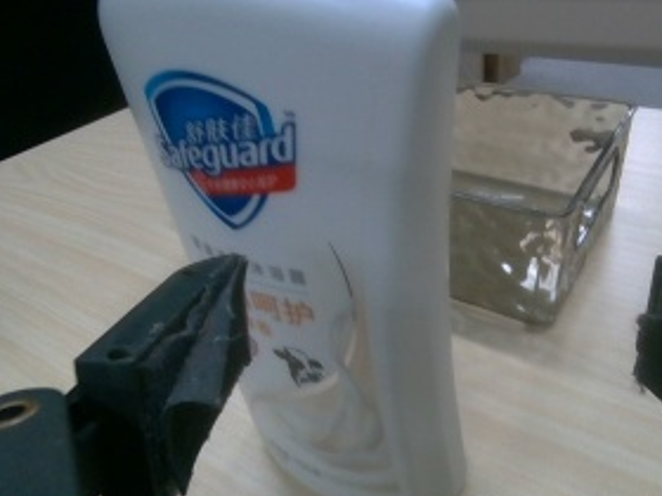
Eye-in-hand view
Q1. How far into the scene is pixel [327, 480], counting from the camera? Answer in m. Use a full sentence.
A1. From where the picture was taken, pixel [327, 480] is about 0.205m away.

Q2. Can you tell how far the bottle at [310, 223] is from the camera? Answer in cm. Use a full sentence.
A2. The bottle at [310, 223] lies at roughly 12.6cm from the camera.

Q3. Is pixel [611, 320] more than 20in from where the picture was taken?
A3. No

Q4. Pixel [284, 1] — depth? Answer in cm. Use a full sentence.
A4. Pixel [284, 1] appears at a camera distance of 10.2cm.

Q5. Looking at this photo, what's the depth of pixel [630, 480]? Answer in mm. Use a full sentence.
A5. Measured from the camera, pixel [630, 480] is 200mm away.

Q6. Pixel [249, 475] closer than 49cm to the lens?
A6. Yes

